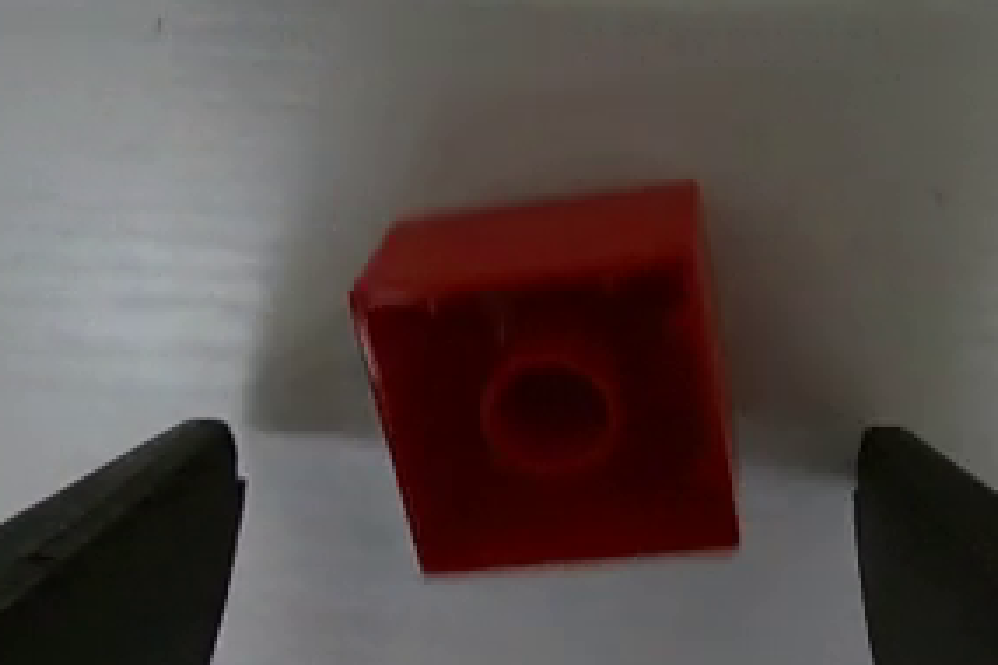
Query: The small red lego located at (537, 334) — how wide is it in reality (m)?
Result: 0.032m.
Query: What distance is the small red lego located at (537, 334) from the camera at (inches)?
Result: 5.0in.
